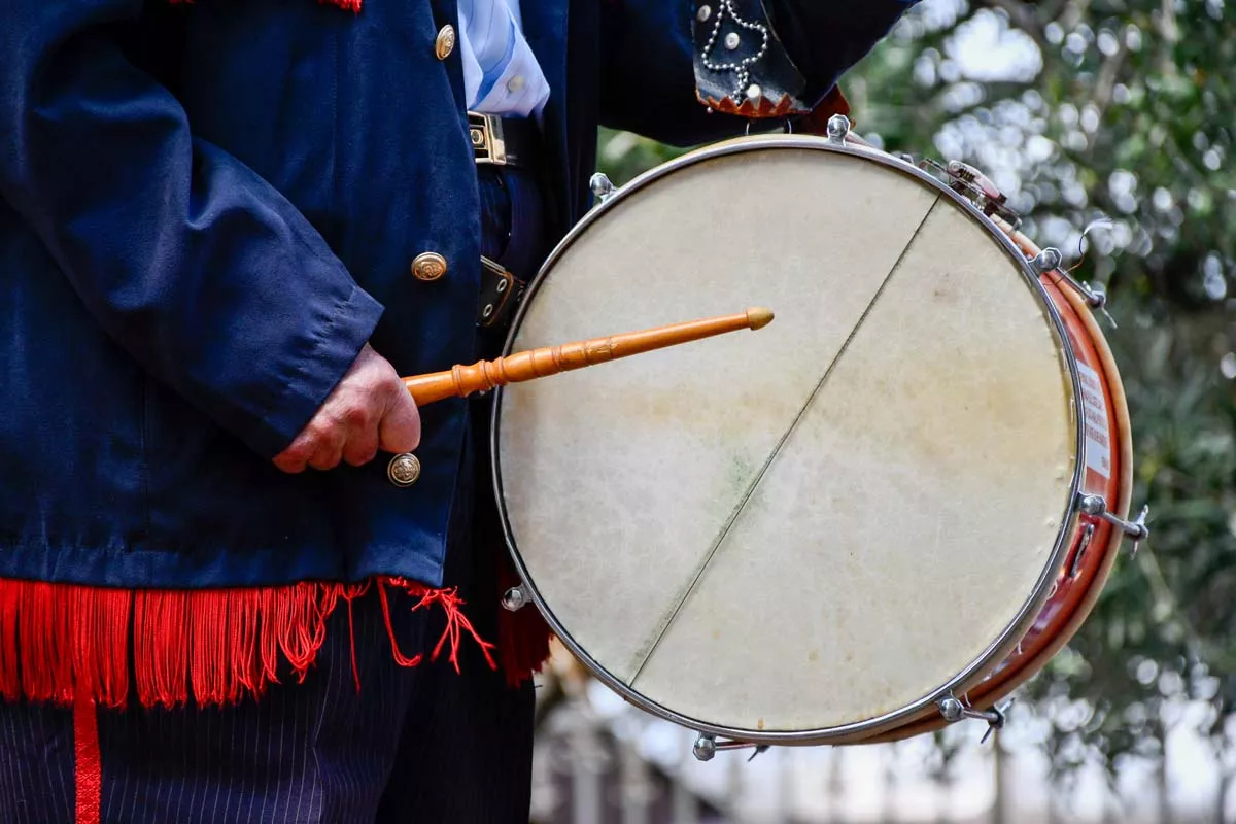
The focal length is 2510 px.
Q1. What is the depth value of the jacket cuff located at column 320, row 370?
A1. 156.7 cm

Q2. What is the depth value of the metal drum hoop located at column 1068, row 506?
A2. 167.8 cm

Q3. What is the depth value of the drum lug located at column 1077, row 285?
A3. 183.5 cm

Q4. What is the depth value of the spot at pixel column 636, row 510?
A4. 176.6 cm

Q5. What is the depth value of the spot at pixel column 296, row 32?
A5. 163.0 cm

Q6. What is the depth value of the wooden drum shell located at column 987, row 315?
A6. 170.9 cm

